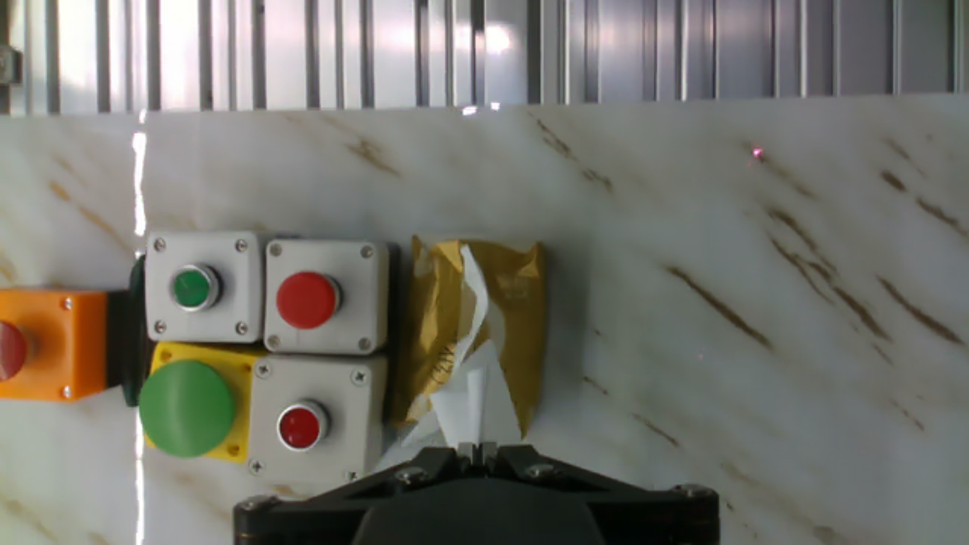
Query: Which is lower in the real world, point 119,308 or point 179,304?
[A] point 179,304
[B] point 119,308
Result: [B]
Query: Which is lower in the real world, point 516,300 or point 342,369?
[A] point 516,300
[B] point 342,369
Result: [A]
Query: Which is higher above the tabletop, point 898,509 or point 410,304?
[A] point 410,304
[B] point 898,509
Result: [A]
